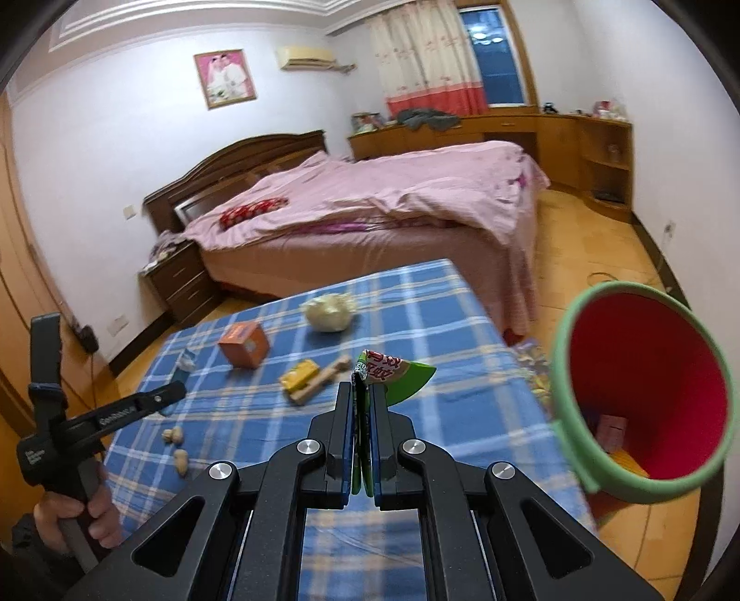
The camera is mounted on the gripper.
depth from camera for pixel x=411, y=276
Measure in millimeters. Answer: 422 mm
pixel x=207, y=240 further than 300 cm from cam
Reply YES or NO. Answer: NO
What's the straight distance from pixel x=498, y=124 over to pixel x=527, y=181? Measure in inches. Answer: 68.1 in
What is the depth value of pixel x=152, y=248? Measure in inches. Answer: 64.2 in
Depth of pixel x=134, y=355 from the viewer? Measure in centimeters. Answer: 163.8 cm
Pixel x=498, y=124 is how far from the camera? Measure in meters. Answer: 2.129 m
